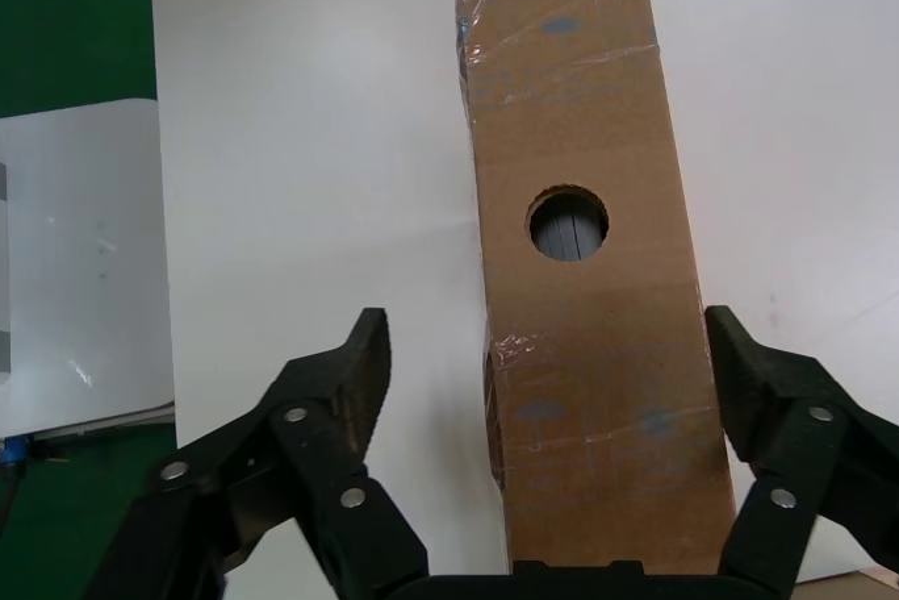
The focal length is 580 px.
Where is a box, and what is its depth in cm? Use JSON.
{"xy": [606, 437], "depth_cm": 12.6}
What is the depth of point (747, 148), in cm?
39.4
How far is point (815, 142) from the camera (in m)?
0.39
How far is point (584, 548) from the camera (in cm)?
12.3
